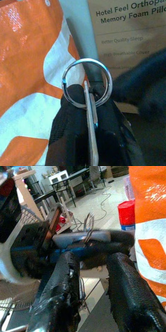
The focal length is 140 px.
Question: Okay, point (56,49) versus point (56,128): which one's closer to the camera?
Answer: Comparing how far point (56,49) and point (56,128) are from the camera, the nearer is point (56,128).

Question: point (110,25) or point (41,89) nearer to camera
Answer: Of the two, point (110,25) and point (41,89), the one nearest the camera is point (41,89).

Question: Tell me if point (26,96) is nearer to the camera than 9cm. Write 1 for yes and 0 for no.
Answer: 0

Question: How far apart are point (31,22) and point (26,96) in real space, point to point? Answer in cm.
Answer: A string stretched from point (31,22) to point (26,96) would measure 10.9cm.

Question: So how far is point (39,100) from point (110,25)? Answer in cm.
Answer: As the crow flies, point (39,100) to point (110,25) is 21.0cm.

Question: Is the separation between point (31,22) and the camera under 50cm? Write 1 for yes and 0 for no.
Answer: 1

